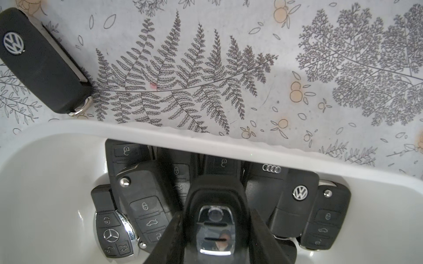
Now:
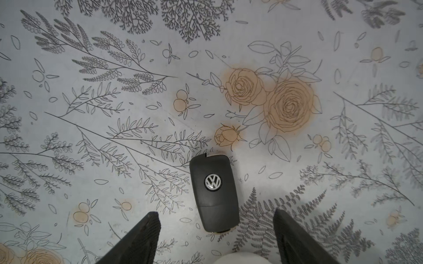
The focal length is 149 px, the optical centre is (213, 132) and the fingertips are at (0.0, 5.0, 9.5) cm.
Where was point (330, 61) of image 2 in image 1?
out of view
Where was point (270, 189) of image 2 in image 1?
[115, 43]
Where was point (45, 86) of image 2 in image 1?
out of view
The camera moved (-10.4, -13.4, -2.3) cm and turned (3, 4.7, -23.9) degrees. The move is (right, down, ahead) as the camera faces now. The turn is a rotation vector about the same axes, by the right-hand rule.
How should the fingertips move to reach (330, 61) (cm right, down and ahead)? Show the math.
Same point in image 1: out of view, so can't triangulate
Depth ≈ 11.7 cm
Right of the camera ≈ 9.2 cm
Down from the camera ≈ -5.3 cm
From the fingertips = (right, down, depth) - fingertips = (9.2, -5.3, 11.7) - (0.0, 5.0, 9.5) = (9.2, -10.3, 2.2) cm
Between the fingers? no
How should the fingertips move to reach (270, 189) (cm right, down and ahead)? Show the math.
Same point in image 1: (115, 43)
Lens distortion: small
With the camera's turn undone = (115, 43) rotated by (-3, -4.7, 23.9) degrees = (145, 15)
Disparity in y = 15 - 189 = -174 px
Pixels from centre = 15 - 132 = -117 px
Depth = (focal length · move down - pixels from centre · move ahead) / disparity = (149 · (-13.4) - (-117) · (-2.3)) / (-174) = (-1996.6 - 269.1) / (-174) = -2265.7 / (-174) = 13.0 cm
Right of the camera ≈ 5.0 cm
Down from the camera ≈ 4.7 cm
From the fingertips = (right, down, depth) - fingertips = (5.0, 4.7, 13.0) - (0.0, 5.0, 9.5) = (5.0, -0.3, 3.5) cm
Between the fingers? no
